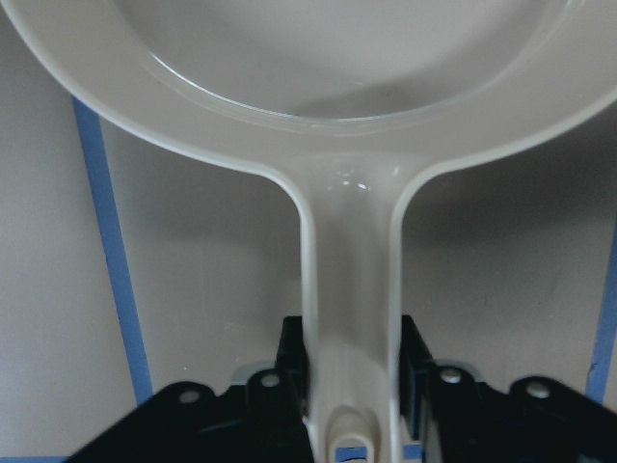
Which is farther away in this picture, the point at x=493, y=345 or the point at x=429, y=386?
point at x=493, y=345
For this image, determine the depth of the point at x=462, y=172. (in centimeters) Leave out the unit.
20.0
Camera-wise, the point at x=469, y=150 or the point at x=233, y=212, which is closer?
point at x=469, y=150
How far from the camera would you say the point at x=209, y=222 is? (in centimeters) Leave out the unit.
20.5
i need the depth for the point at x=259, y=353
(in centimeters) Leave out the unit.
22.6
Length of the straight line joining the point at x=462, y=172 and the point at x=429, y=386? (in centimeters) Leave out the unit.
11.6
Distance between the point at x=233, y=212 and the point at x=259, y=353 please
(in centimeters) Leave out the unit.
7.4
